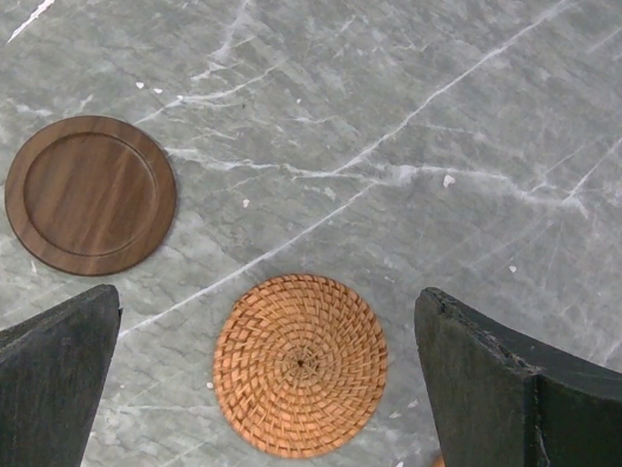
1. How far back from the lens is point (109, 453)? Give it in millimeters.
268 millimeters.
2. At what distance from the camera does point (25, 74) appear? Give it in millimeters.
277 millimeters.
3. Estimate the distance between the camera and point (118, 278). Give it in millimeters.
280 millimeters.
4. Which sits further from the lens, point (592, 18) or point (554, 426)?
Point (592, 18).
5. Tell me how far it is between point (25, 74) and point (554, 426). Give it in millimeters.
305 millimeters.
6. How far does point (479, 375) lie from the point of view of this shot? Give it in millimeters.
101 millimeters.
7. Tell me the distance between the camera and point (59, 384). Give it in millimeters.
108 millimeters.
8. How far off is point (479, 375) from point (59, 384)? Give it in millimeters.
88 millimeters.
